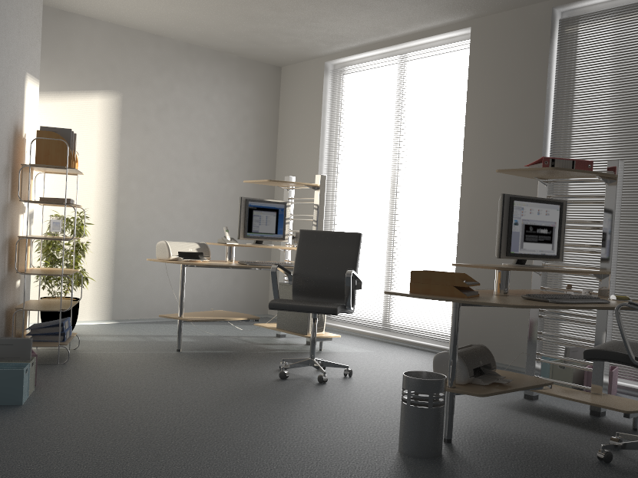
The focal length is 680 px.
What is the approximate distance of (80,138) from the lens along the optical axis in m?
6.69

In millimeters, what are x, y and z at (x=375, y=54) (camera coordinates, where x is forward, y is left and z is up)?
(7129, -584, 1921)

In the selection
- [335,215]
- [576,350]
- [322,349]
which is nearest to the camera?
[576,350]

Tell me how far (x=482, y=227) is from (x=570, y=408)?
198 centimetres

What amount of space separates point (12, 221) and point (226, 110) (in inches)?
131

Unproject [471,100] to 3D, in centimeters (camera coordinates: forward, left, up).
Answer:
(600, -135, 122)

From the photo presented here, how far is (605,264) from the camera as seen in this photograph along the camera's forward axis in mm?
4096

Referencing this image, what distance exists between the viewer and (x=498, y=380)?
11.6 ft

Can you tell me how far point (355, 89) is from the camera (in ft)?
23.8

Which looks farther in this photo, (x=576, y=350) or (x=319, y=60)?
(x=319, y=60)

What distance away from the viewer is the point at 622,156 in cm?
500

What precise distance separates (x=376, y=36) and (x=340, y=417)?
4230 millimetres

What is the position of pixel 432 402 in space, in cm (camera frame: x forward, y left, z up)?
(311, -53, -76)

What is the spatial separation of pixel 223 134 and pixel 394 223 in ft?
7.39

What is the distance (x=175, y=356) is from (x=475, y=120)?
323 centimetres

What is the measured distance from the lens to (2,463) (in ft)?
9.09

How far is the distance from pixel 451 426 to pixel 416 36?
14.1 feet

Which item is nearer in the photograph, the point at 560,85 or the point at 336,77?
the point at 560,85

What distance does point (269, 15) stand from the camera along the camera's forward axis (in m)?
6.31

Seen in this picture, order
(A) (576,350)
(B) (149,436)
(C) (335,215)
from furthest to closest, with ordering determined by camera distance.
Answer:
(C) (335,215) > (A) (576,350) > (B) (149,436)

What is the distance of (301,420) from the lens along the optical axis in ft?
12.0

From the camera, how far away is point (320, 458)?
120 inches

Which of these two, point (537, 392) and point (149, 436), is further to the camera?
point (537, 392)
